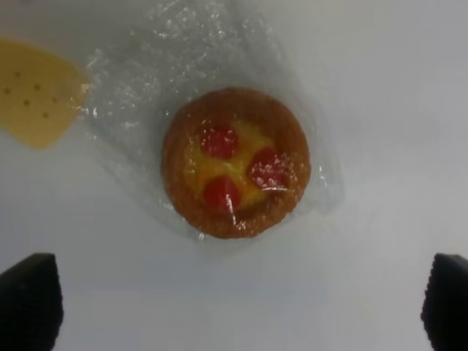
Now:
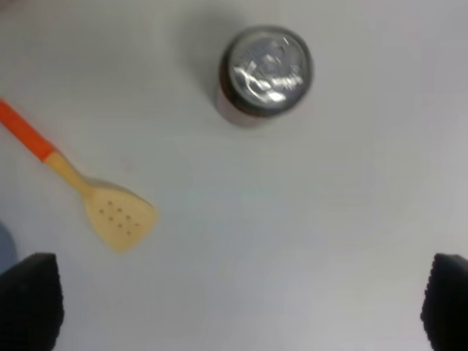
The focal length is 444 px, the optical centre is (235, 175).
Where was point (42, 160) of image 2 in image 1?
out of view
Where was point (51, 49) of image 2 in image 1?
out of view
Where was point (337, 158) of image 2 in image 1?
out of view
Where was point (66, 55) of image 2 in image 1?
out of view
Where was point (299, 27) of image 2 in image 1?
out of view
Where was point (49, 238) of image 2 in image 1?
out of view
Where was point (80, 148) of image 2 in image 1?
out of view
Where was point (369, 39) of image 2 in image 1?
out of view
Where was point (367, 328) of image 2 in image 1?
[452, 240]
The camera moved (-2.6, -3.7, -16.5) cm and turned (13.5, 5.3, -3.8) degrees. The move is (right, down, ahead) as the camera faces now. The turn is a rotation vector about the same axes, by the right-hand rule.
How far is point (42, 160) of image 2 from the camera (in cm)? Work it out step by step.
In image 1: out of view, so can't triangulate
Estimated depth ≈ 37.4 cm
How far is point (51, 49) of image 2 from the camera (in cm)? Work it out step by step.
In image 1: out of view, so can't triangulate
Estimated depth ≈ 38.3 cm
